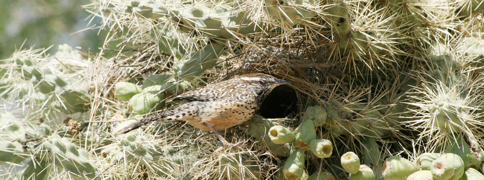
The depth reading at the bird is 54.6 centimetres.
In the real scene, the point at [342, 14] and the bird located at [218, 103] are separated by 14.4 centimetres, point to point.
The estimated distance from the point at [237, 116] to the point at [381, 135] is 13.6 centimetres.
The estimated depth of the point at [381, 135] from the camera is 53.7 centimetres.
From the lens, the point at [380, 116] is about 53.1 centimetres away.
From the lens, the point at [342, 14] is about 49.8 centimetres away.
